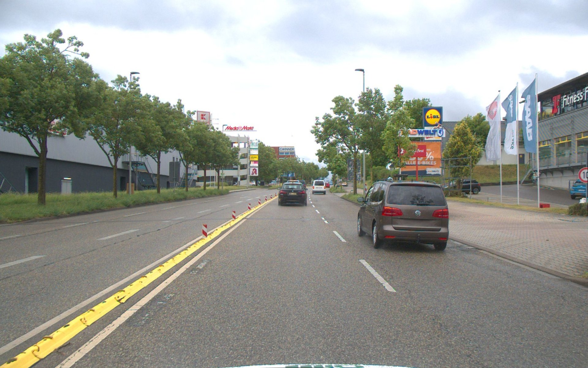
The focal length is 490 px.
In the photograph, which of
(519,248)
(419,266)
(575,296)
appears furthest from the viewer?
(519,248)

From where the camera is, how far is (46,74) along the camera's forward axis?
1037 inches

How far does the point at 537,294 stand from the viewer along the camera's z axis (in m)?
6.94

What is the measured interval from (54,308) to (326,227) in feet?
37.6

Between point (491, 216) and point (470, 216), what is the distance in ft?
2.52

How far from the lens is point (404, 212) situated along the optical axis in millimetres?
10881

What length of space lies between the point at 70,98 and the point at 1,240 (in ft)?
43.0

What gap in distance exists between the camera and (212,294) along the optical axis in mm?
6706

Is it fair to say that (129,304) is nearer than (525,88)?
Yes

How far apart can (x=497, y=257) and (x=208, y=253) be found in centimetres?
602

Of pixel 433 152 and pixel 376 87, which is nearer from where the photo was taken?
pixel 376 87

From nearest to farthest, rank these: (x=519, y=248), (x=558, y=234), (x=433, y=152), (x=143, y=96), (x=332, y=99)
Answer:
(x=519, y=248), (x=558, y=234), (x=143, y=96), (x=332, y=99), (x=433, y=152)

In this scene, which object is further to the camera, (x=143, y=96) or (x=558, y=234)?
(x=143, y=96)

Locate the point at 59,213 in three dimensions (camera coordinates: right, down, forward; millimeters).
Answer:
(-11847, 1550, 24481)

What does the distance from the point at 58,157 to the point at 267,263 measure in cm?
5011

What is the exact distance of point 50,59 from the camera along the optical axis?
1023 inches

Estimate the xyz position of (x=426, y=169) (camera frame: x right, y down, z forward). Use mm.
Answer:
(15196, -1295, 58686)

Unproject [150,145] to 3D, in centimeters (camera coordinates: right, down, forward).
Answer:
(-1292, -296, 4317)

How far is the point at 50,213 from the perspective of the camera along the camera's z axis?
23.7 m

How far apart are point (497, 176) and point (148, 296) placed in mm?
67419

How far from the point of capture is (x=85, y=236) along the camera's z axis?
14633 mm

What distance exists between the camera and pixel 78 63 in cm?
2623

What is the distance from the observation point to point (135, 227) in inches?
682
